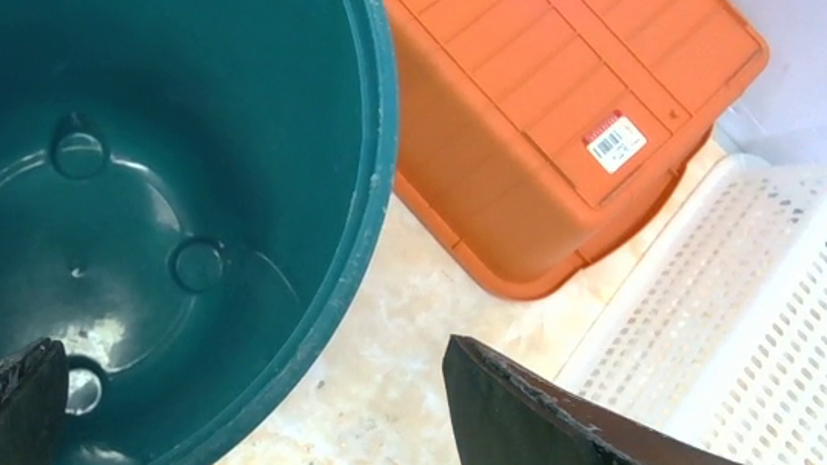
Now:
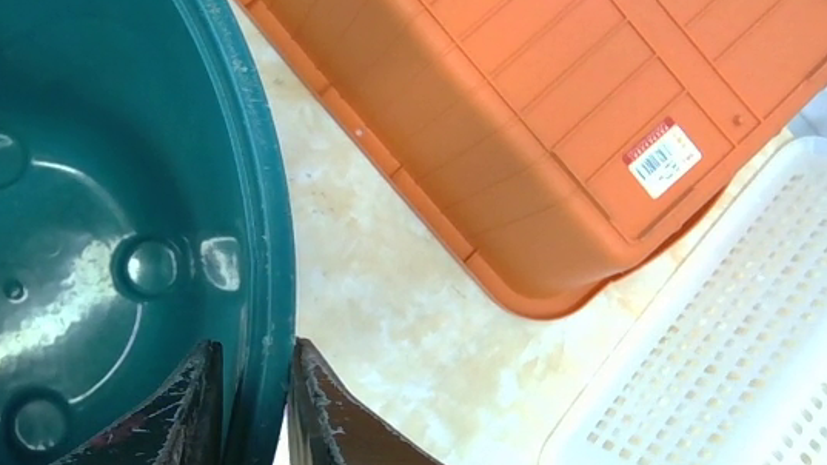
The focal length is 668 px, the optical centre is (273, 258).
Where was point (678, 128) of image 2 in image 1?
[625, 118]
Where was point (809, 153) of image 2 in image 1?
[740, 166]
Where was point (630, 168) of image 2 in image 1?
[588, 148]
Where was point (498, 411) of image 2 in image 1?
hidden
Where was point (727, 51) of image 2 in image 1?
[660, 61]
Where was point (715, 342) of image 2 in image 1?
[674, 315]
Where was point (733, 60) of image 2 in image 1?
[666, 68]
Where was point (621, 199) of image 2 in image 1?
[583, 172]
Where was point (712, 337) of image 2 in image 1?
[671, 312]
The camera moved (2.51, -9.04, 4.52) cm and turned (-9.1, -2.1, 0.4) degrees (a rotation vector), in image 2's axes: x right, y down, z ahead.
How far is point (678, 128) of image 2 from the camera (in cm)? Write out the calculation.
Same point in image 1: (625, 118)
Lens distortion: small
Without the rotation = (625, 118) rotated by (9.1, 2.1, -0.4) degrees = (674, -5)
Disparity in y = -5 - 128 = -133 px
Pixels from centre = -5 - 258 = -263 px
Depth = (focal length * move down - pixels from centre * move ahead) / disparity = (668 * (-9.04) - (-263) * 4.52) / (-133) = (-6038.72 - (-1188.76)) / (-133) = -4849.96 / (-133) = 36.5 cm
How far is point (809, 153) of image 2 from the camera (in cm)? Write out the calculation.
Same point in image 1: (740, 166)
Lens distortion: too large to triangulate
Depth by eye: about 48.8 cm
